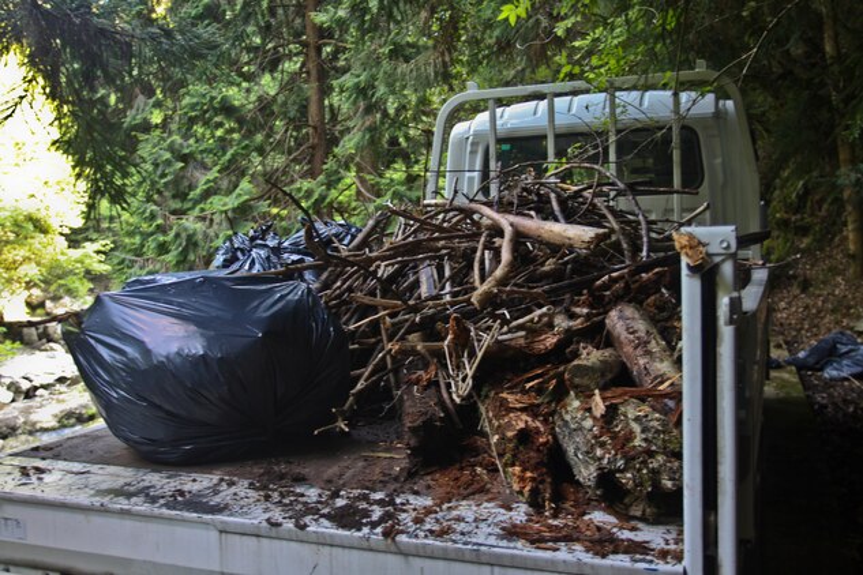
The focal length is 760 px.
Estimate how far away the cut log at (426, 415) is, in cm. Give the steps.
Edge pixels: (415, 368), (435, 464)
True size: about 32.2 cm
Size in pixels = sqrt((435 - 415)^2 + (464 - 368)^2) = 98 px
Depth = focal length * true size / size in pixels = 760 * 32.2 / 98 = 249.7 cm
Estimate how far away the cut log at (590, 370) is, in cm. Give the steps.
Edge pixels: (565, 370), (622, 370)
True size: about 17.5 cm
Size in pixels = 622 - 565 = 57 px
Depth = focal length * true size / size in pixels = 760 * 17.5 / 57 = 233.3 cm
